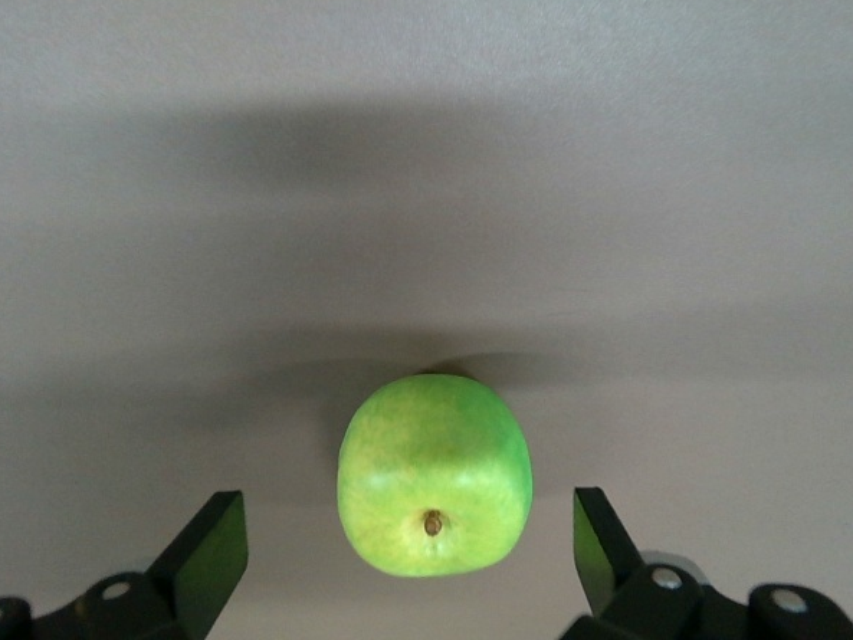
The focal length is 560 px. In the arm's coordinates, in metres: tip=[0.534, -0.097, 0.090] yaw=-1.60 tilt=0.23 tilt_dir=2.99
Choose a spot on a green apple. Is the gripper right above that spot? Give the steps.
Green apple: at (435, 471)
Going straight down, the gripper lands at: (424, 376)
Offset right in the picture ≈ 0.007 m
Offset up in the picture ≈ -0.020 m
Picture right, in the arm's axes = (cos(yaw), sin(yaw)) = (cos(-1.60), sin(-1.60)) = (-0.029, -1.000)
Picture up, in the arm's axes = (-sin(yaw), cos(yaw)) = (1.000, -0.029)
Move = offset right · picture right + offset up · picture up = 0.007 · (-0.029, -1.000) + (-0.020) · (1.000, -0.029) = (-0.020, -0.006) m
Target = tip + move = (0.534, -0.097) + (-0.020, -0.006) = (0.514, -0.103) m
Distance to move = √((-0.020)² + (-0.006)²) = 0.021 m
Lined up (within 0.02 m)? 0.021 ≥ 0.02, so no
